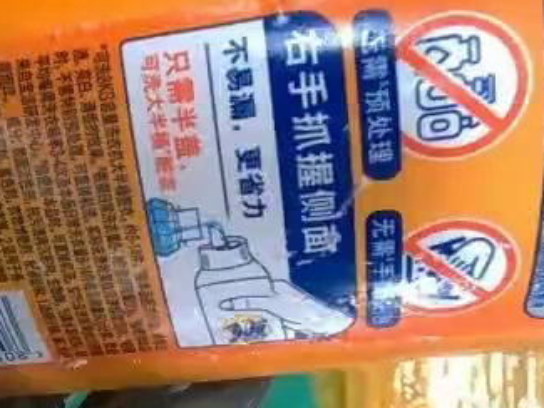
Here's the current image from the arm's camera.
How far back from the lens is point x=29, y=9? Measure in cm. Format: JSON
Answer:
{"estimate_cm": 8.9}
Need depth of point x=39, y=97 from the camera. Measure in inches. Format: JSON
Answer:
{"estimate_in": 3.5}
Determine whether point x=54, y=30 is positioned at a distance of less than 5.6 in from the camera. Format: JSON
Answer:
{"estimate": true}
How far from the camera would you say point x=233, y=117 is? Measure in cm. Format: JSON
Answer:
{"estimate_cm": 9.0}
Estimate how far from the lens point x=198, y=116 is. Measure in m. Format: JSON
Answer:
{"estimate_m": 0.090}
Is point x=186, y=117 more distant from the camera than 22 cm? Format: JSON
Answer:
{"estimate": false}
